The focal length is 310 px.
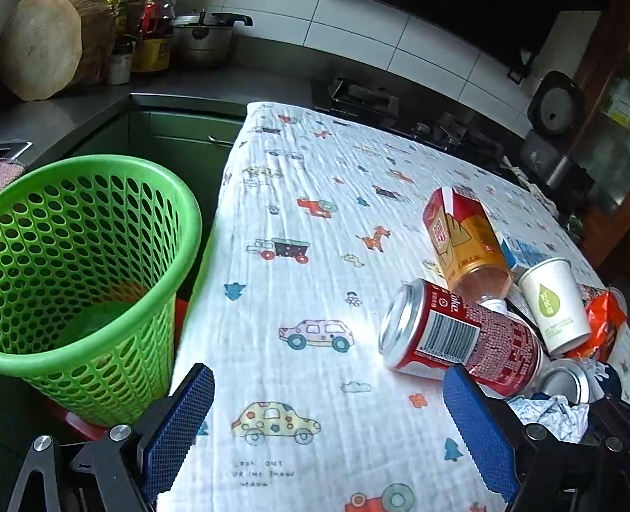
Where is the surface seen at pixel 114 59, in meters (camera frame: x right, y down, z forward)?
(-0.504, -0.503, 0.545)

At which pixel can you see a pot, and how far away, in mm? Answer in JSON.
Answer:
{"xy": [205, 41], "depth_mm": 746}

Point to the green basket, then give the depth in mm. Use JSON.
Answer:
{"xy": [68, 279], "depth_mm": 333}

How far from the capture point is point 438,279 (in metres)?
0.308

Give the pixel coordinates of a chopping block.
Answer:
[48,51]

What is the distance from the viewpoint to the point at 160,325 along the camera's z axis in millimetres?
233

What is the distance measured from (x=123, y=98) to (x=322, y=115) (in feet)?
1.481

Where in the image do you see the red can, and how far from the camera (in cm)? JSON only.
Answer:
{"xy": [463, 340], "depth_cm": 16.6}

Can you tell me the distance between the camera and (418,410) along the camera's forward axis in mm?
190

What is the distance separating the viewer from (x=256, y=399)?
0.555 feet

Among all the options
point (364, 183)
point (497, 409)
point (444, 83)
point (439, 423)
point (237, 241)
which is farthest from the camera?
point (444, 83)

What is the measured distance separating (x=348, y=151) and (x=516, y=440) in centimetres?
49.4

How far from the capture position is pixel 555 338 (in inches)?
8.81

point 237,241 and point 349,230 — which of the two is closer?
point 237,241

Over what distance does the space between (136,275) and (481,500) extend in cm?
45.5

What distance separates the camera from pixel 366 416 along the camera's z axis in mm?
179

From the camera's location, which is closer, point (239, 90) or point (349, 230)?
point (349, 230)

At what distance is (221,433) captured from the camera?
14.8 centimetres

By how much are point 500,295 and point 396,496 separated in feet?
0.659

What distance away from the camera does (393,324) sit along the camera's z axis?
0.192m

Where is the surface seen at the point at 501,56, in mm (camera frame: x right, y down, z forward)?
(724, -823, 896)
